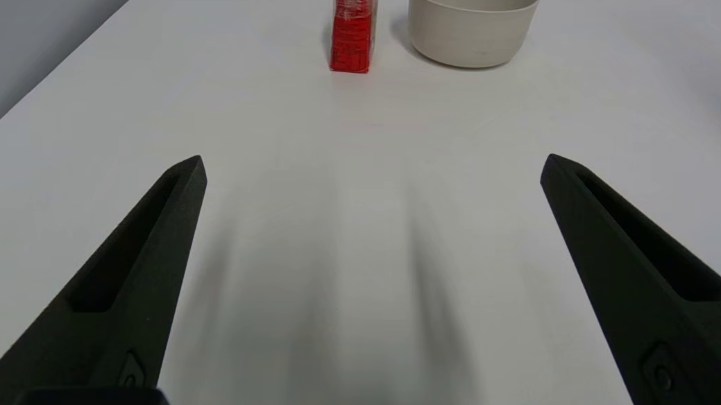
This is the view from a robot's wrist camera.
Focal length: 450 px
> Could you tell me how far apart point (534, 345) and the milk at pixel (353, 12) really are? Measure in millimetres. Leave out the unit.
270
> how far is it point (595, 403) to point (506, 211)
Measure in millimetres. Leave out the unit.
112
> What distance separates point (150, 150) from the camera? Measure in millimetres. Leave out the unit.
293
> What is the Euclidean distance between point (150, 150) and point (175, 44)? Measure in millimetres. Leave out the unit.
171
> Give me the difference in range between point (175, 44) and point (534, 345), the first being farther. Measure in millimetres. Leave out the unit.
210
> When you look at this photo, can you tell me which of the two, point (692, 55) or the milk at pixel (353, 12), is positioned farther away from the camera that took it?
point (692, 55)
> distance from camera to point (637, 279)? Measure in millimetres. Leave out the unit.
85
> I want to know how far point (506, 211) is from the camera. Measure in millimetres. Leave out the unit.
266
